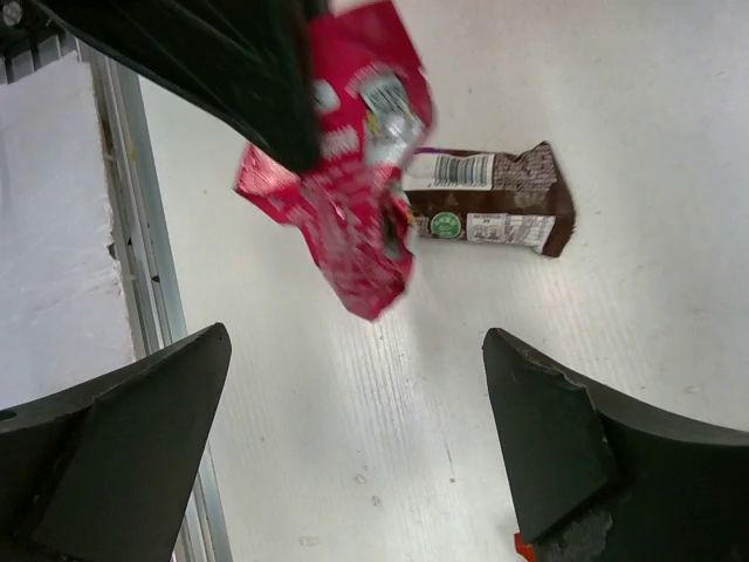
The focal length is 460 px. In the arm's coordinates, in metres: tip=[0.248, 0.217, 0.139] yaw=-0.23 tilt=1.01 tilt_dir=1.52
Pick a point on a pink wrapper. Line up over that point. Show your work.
Pink wrapper: pixel (351, 176)
Spot straight below the gripper: (419, 336)
Error right in the picture ≈ 0.004 m
Error up in the picture ≈ 0.047 m
Picture right, in the arm's axes = (cos(yaw), sin(yaw)) = (cos(-0.23), sin(-0.23)) = (0.974, -0.228)
Picture up, in the arm's axes = (-sin(yaw), cos(yaw)) = (0.228, 0.974)
Move = error right × picture right + error up × picture up = 0.004 × (0.974, -0.228) + 0.047 × (0.228, 0.974) = (0.015, 0.045) m
Target = tip + move = (0.248, 0.217) + (0.015, 0.045) = (0.263, 0.262) m
Length of the move = √(0.015² + 0.045²) = 0.047 m
Lined up before the move (within 0.02 m)? 0.047 ≥ 0.02, so no
